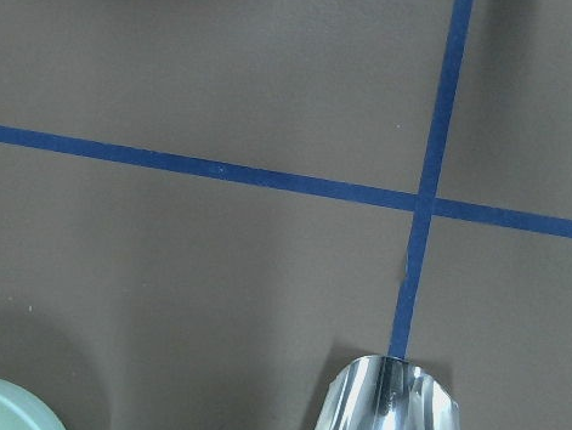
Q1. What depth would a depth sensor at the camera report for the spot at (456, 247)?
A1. 321 mm

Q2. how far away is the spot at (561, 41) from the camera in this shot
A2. 316 mm

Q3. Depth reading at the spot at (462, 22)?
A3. 318 mm

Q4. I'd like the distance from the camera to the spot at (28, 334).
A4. 336 mm

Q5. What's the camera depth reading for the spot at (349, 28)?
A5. 322 mm

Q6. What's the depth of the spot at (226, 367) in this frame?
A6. 330 mm

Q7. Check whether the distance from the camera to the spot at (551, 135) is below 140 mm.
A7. no

